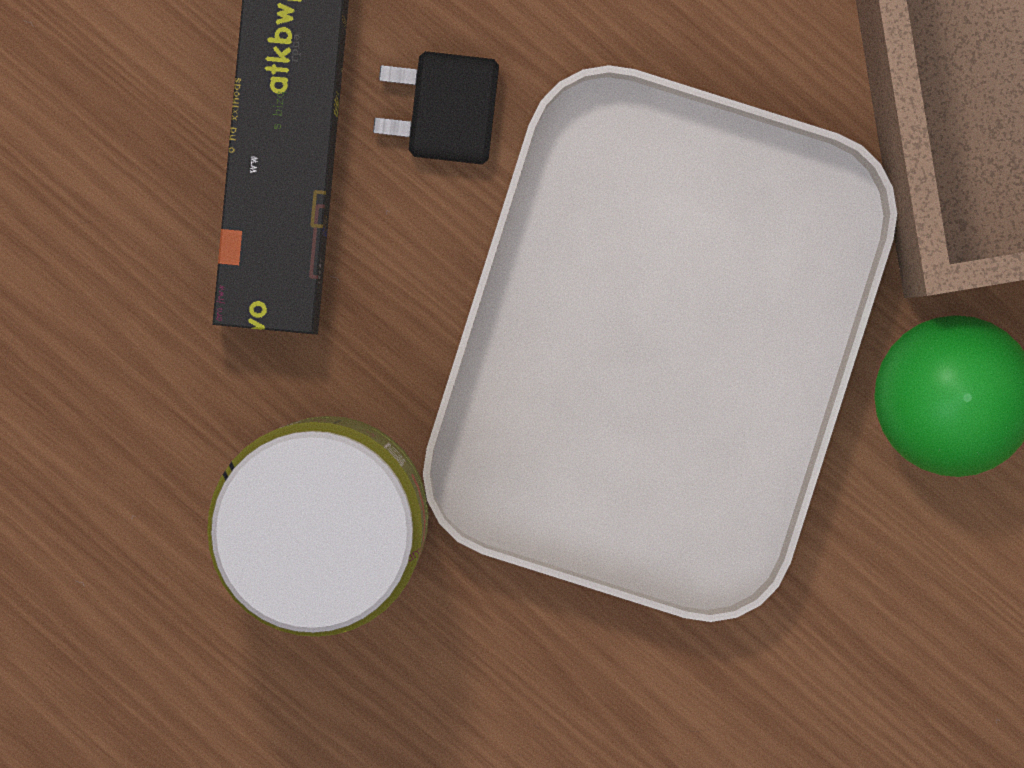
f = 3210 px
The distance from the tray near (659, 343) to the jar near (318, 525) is 0.6 feet.
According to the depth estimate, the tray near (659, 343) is 4.4 feet from the camera.
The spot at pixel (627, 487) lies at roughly 4.4 feet from the camera.
